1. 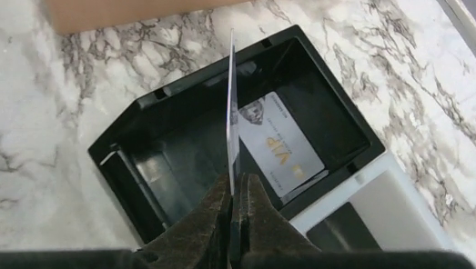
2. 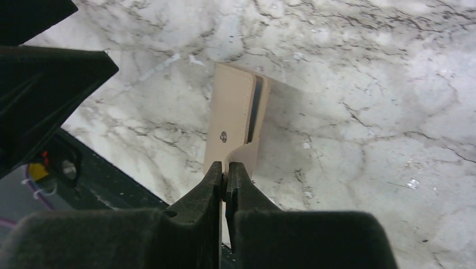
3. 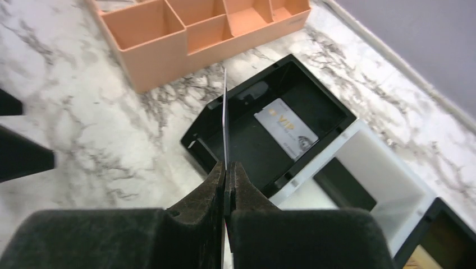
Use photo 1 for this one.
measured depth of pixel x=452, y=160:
39 cm
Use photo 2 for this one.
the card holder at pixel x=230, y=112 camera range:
19 cm
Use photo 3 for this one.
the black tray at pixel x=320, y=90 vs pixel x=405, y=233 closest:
Pixel x=405, y=233
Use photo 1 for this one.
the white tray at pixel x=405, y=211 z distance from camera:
30 cm
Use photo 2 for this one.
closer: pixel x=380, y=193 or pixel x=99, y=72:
Pixel x=99, y=72
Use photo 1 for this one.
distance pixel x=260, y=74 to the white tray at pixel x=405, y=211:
16 cm
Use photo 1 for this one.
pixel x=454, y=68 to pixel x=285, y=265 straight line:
48 cm
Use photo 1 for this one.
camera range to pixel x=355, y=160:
28 cm
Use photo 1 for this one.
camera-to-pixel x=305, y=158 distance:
35 cm
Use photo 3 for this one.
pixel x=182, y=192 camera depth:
30 cm
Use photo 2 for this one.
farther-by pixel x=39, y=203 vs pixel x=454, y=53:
29 cm
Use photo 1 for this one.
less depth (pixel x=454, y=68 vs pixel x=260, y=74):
Pixel x=260, y=74
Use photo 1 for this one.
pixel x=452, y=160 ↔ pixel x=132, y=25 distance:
34 cm
